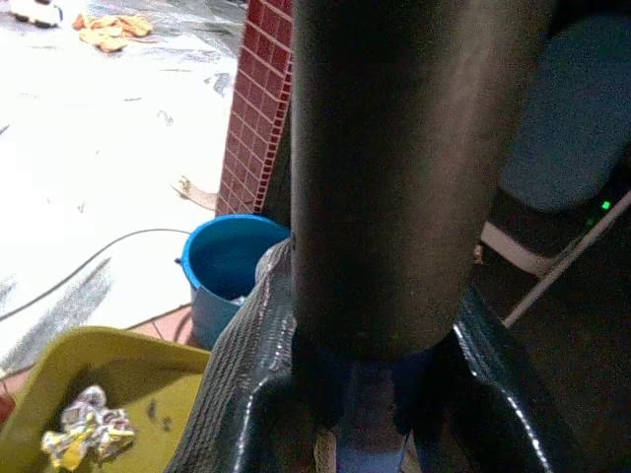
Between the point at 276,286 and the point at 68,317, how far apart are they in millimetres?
948

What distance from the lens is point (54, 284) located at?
0.89m

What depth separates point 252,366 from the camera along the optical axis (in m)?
0.06

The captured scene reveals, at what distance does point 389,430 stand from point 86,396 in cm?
59.2

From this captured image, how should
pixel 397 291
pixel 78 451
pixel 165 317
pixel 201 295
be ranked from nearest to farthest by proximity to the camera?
pixel 397 291, pixel 78 451, pixel 201 295, pixel 165 317

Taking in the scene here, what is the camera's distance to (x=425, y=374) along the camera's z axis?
0.210 feet

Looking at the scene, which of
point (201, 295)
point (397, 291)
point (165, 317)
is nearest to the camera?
point (397, 291)

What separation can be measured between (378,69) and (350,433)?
0.188 feet

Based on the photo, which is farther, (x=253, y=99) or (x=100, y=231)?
(x=100, y=231)

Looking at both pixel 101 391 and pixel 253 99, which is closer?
pixel 101 391

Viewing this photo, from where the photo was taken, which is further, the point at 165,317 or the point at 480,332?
the point at 165,317

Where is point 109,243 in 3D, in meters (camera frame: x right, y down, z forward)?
(-0.517, 0.032, 1.004)

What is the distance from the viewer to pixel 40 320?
0.82 meters

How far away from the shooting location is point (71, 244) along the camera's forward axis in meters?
0.97

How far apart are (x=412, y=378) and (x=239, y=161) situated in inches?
36.70

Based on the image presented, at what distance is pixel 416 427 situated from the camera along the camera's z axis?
7.1cm

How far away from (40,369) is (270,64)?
614mm

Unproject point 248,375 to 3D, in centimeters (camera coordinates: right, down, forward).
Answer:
(-0.9, 2.0, 5.6)

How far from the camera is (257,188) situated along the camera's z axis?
0.92 m

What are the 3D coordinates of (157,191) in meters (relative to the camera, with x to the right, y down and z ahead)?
(-0.472, -0.118, 1.195)

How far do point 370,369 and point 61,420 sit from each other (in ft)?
1.98

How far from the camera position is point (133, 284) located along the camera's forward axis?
0.94 metres

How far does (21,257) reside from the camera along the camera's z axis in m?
0.91
